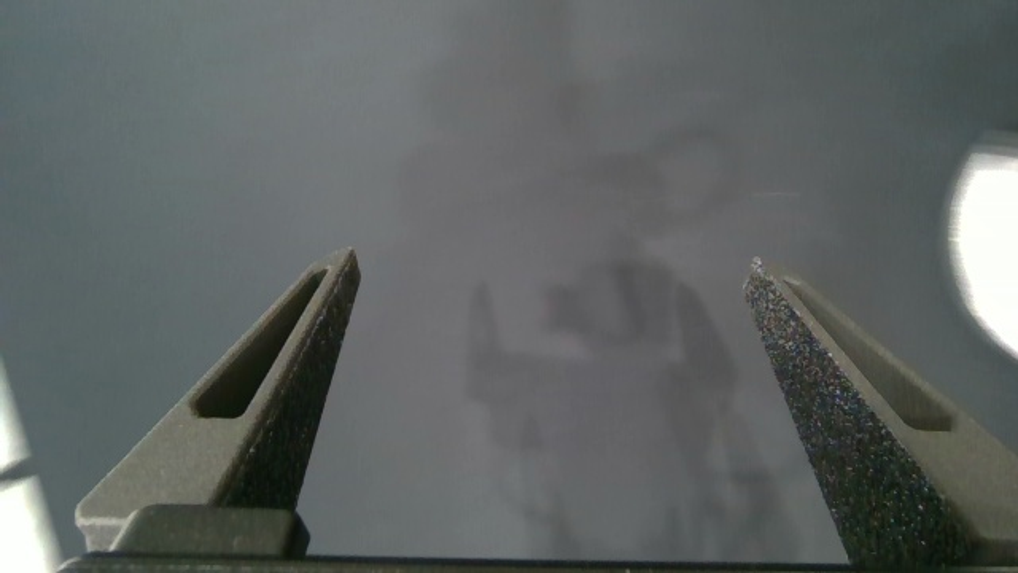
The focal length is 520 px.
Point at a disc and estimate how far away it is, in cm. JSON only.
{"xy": [991, 239], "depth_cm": 21.7}
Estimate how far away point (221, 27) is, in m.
0.283
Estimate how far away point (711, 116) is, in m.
0.242
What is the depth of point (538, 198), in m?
0.258
